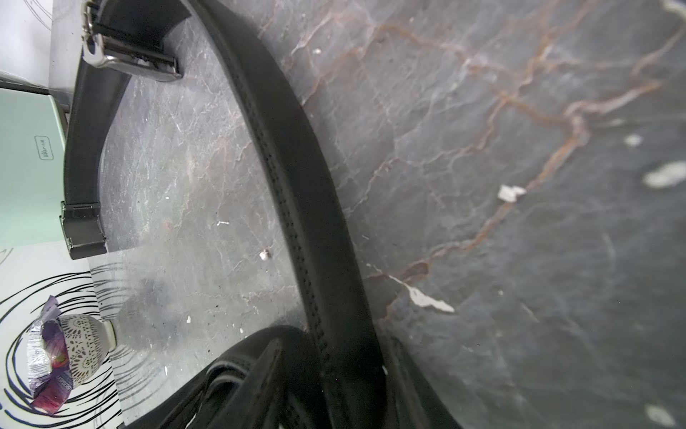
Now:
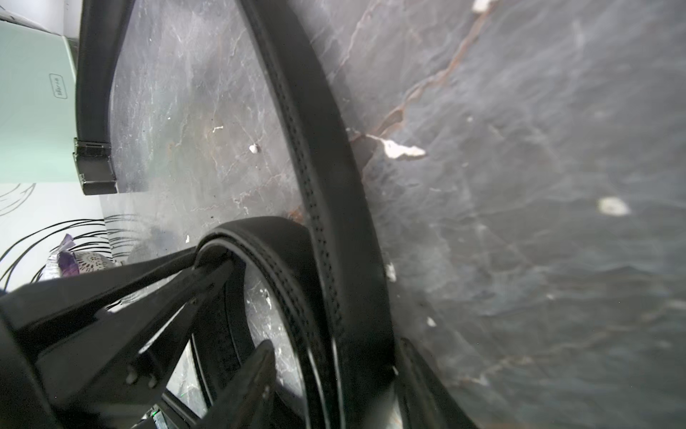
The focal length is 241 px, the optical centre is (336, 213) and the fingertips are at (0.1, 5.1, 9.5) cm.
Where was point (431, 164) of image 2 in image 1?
[461, 323]
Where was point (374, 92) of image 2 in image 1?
[396, 239]
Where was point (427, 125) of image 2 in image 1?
[456, 286]
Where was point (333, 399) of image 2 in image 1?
out of view
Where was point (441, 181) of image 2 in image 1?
[473, 342]
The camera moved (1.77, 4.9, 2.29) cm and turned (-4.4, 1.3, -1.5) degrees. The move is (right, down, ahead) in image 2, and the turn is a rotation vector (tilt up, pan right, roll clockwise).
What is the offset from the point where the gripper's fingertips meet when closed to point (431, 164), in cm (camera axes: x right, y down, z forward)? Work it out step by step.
Same point in image 1: (461, 323)
Lens distortion: small, but non-square pixels can throw off triangulation
Depth ≈ 8.1 cm
Right of the camera = (x − centre x) × depth ÷ focal length = (431 − 336) × 8.1 ÷ 241 = 3.2 cm
Down from the camera = (y − centre y) × depth ÷ focal length = (164 − 213) × 8.1 ÷ 241 = -1.6 cm
Offset = (right, down, depth) − fingertips = (3.2, -1.6, 8.1) − (0.1, 5.1, 9.5) = (3.1, -6.7, -1.4) cm
Between the fingers? no
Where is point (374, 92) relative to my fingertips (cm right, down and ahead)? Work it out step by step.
Same point in image 1: (396, 239)
Lens distortion: small, but non-square pixels can throw off triangulation
Depth ≈ 8.7 cm
Right of the camera ≈ 1.4 cm
Down from the camera ≈ -4.1 cm
Offset = (right, down, depth) − fingertips = (1.4, -4.1, 8.7) − (0.1, 5.1, 9.5) = (1.3, -9.2, -0.8) cm
Between the fingers? no
